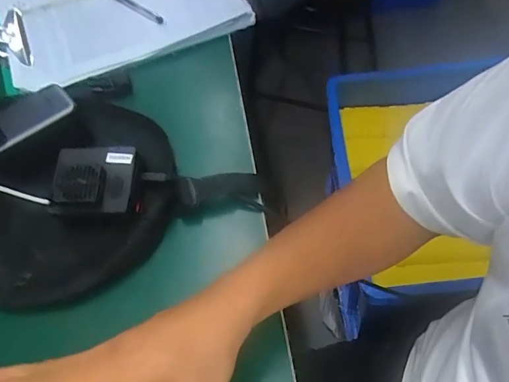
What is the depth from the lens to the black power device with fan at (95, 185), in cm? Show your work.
Edge pixels: (52, 181), (138, 181)
Actual size across the line of sight ≈ 8.6 cm
Size in pixels = 138 - 52 = 86 px
Focal length ≈ 450 px
Distance = focal length * actual size / size in pixels = 450 * 8.6 / 86 = 45.0 cm
